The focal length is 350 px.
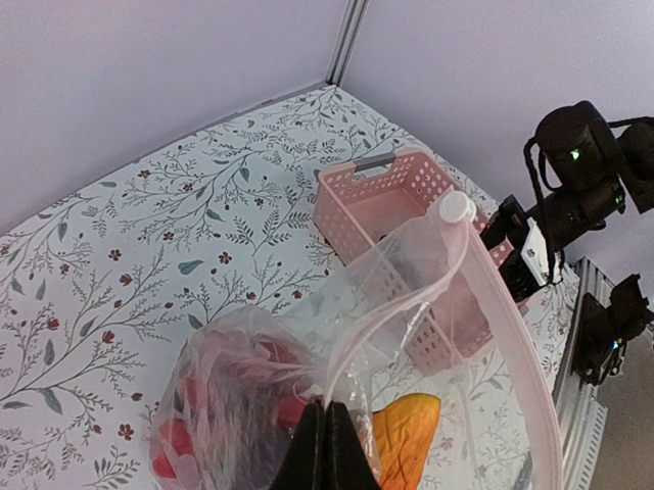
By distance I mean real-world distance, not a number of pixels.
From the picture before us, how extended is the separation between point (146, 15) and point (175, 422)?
18.46 inches

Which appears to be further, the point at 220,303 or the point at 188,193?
the point at 188,193

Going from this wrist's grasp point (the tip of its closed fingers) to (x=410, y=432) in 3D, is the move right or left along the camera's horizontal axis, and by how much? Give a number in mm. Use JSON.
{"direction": "right", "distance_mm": 47}

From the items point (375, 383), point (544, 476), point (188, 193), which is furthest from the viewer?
point (188, 193)

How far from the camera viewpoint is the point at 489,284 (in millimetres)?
142

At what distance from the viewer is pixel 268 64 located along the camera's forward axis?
60.4 centimetres

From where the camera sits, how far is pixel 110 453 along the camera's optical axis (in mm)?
252

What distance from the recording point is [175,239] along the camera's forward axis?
0.417 meters

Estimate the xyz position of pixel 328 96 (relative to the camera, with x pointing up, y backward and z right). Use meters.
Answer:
(0.319, -0.725, 0.010)

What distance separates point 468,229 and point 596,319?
0.554 m

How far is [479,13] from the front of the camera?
0.524 meters

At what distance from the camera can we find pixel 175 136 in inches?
21.19

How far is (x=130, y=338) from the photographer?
0.329m

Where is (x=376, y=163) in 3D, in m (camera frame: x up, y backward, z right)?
(0.110, -0.485, 0.075)

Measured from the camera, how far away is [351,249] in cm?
43.1

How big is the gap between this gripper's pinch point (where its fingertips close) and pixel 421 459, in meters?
0.116

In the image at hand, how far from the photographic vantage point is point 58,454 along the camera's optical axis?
0.231 m

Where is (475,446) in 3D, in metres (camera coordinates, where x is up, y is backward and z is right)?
(-0.250, -0.345, 0.184)

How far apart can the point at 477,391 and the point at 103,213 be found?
1.804ft

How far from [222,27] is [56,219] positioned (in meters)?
0.376

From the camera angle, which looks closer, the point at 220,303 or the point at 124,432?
the point at 124,432

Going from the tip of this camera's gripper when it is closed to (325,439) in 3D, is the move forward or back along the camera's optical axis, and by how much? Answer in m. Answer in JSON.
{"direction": "back", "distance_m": 0.017}

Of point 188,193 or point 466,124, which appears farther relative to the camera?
point 466,124

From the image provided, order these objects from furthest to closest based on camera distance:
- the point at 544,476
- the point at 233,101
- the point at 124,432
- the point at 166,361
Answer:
1. the point at 233,101
2. the point at 166,361
3. the point at 124,432
4. the point at 544,476

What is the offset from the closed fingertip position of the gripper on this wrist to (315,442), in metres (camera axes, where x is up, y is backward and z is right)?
(0.005, 0.021, -0.002)

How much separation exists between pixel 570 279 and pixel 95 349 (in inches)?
31.17

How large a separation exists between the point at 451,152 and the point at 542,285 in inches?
21.16
